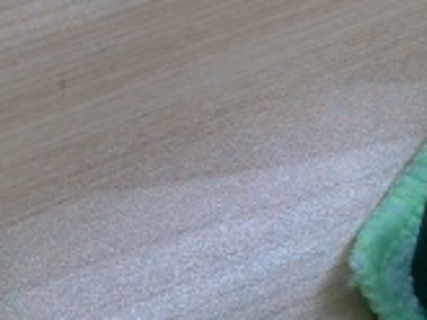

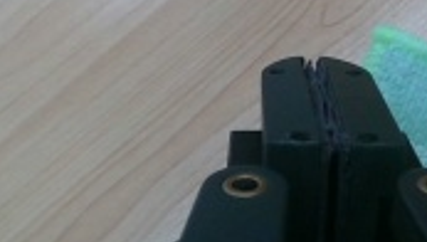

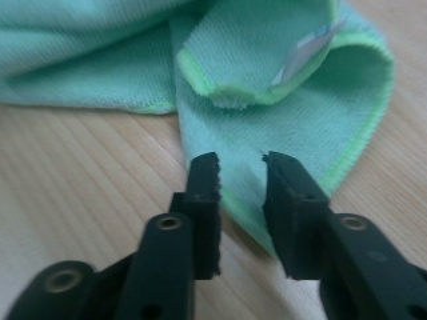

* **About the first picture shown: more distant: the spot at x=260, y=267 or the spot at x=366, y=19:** spot at x=366, y=19
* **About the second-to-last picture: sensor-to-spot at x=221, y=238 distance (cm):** 7
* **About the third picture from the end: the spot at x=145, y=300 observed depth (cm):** 10
